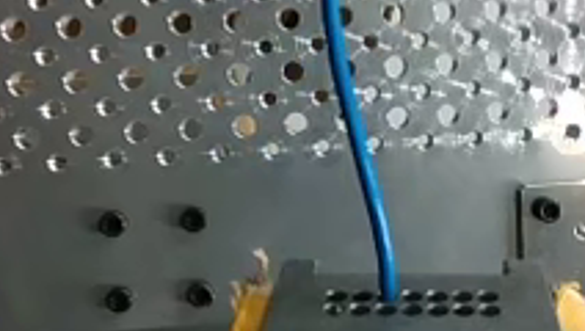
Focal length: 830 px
- lens-to-pixel 1,15 distance: 12.7 in
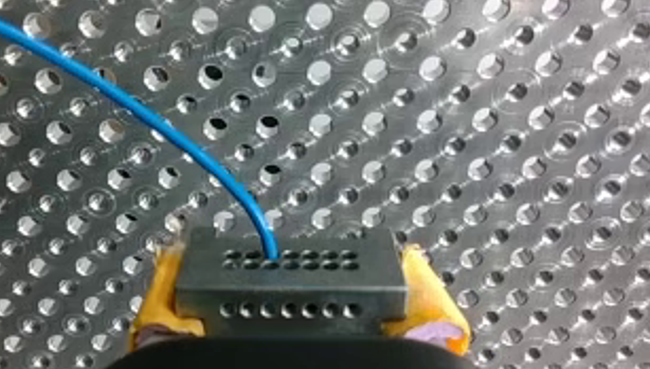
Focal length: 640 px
- lens-to-pixel 360,90 distance: 9.3 in
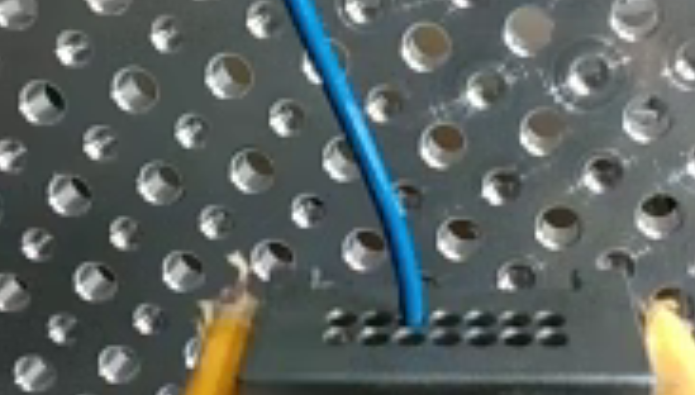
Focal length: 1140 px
- lens-to-pixel 271,112 distance: 9.1 in
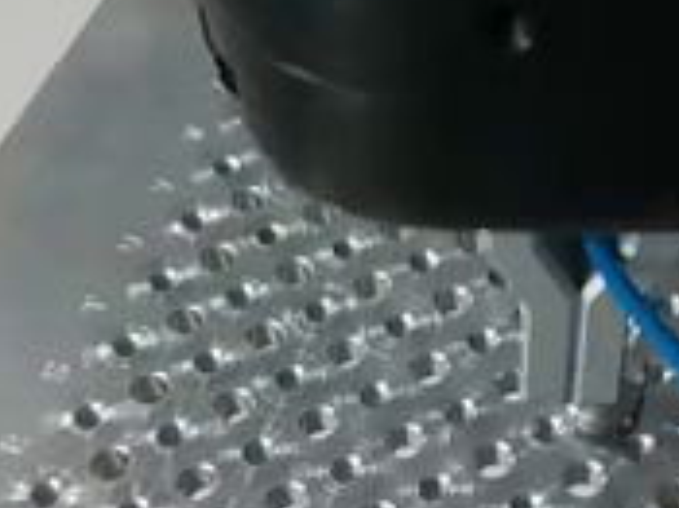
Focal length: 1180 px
- lens-to-pixel 207,71 distance: 13.4 in
